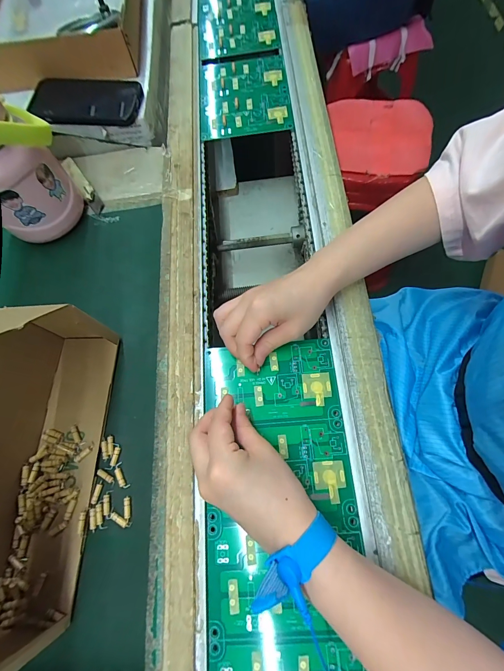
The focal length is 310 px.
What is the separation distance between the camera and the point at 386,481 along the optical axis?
276 mm

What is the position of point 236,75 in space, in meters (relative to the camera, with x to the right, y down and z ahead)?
(-0.025, -0.408, 0.485)

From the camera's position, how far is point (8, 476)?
283 mm

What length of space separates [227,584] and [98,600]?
4.33 inches

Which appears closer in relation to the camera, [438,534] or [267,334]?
[267,334]

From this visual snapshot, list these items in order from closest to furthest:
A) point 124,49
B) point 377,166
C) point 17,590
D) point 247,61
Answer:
point 17,590, point 124,49, point 247,61, point 377,166

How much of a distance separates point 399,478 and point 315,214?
0.998 ft

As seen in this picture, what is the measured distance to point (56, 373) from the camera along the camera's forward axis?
0.334 metres

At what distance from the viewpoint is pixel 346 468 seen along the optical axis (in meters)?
0.293

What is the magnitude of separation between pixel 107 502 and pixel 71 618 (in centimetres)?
8.8

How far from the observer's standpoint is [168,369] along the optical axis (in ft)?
1.072

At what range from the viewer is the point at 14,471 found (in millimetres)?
286

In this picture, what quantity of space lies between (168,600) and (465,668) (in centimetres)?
21.5

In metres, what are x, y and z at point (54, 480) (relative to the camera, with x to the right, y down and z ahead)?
(-0.185, 0.136, 0.290)

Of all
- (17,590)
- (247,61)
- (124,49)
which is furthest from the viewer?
(247,61)

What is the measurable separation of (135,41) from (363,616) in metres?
0.675

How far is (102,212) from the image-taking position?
0.408 meters

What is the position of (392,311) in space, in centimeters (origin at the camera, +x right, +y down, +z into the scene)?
(21.3, -3.6, 47.0)

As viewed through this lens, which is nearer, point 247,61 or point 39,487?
point 39,487

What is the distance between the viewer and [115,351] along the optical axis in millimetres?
333

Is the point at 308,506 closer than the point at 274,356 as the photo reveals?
Yes

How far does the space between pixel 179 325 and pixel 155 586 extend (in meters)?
0.238

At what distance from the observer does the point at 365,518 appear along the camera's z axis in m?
0.273
